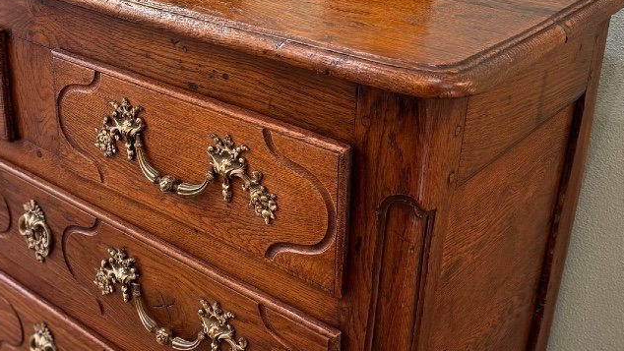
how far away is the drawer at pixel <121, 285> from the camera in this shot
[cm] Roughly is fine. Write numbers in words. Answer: One hundred seventy-three centimetres.
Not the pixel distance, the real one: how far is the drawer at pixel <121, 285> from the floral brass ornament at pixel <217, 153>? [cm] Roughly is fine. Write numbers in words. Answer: Thirty-seven centimetres.
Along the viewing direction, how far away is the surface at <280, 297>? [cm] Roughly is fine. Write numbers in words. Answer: One hundred fifty-one centimetres.
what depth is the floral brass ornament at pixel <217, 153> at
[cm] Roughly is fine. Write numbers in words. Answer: One hundred forty-eight centimetres.
